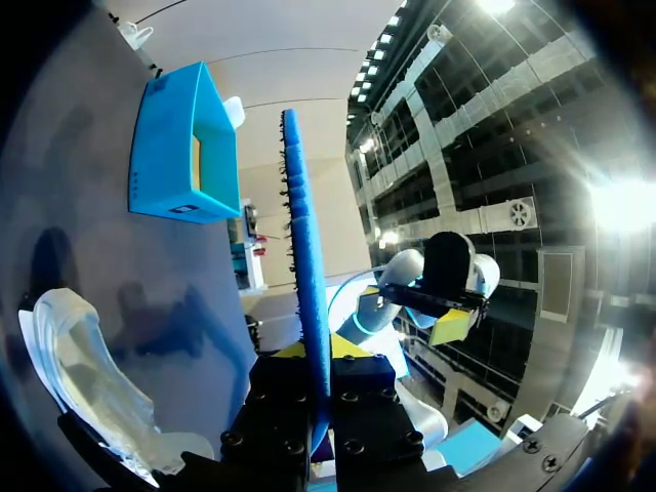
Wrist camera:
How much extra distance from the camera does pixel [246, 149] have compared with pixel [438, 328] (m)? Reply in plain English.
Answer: Estimated 2.1 meters.
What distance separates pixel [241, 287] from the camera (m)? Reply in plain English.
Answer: It's 1.7 meters away.
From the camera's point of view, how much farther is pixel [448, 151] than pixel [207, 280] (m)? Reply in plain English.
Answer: by 3.0 meters
